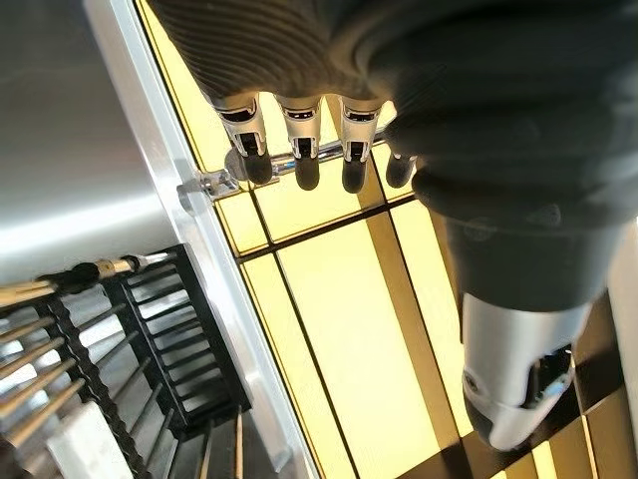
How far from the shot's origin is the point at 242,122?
11.3 cm

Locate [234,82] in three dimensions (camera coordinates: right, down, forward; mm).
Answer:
(-23, -44, 78)

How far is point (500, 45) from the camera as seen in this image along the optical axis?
45 millimetres

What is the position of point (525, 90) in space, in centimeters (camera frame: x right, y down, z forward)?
(2.9, -2.5, 4.6)

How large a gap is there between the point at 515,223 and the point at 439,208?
0.015m

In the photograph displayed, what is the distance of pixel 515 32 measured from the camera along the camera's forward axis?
43 millimetres

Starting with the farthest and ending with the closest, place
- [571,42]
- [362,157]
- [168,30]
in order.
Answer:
[362,157] → [168,30] → [571,42]

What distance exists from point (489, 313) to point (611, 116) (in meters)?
0.034

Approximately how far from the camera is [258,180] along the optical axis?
0.160m

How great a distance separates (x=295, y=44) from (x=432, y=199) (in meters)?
0.041

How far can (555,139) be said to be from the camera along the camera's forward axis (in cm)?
4.4

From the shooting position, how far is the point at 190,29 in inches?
2.41

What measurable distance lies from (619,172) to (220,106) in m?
0.093

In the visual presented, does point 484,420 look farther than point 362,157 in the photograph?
No

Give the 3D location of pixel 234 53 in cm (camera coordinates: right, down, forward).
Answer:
(-2.0, -4.4, 6.7)

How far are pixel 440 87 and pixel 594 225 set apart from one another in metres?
0.032

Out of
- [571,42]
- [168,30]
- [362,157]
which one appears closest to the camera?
[571,42]

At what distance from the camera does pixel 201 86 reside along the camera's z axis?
82 mm

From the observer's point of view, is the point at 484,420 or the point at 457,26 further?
the point at 484,420

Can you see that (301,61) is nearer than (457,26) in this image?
No

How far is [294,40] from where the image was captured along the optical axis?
0.202ft

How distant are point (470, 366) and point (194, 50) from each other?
8.8 centimetres

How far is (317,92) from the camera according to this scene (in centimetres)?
8.1
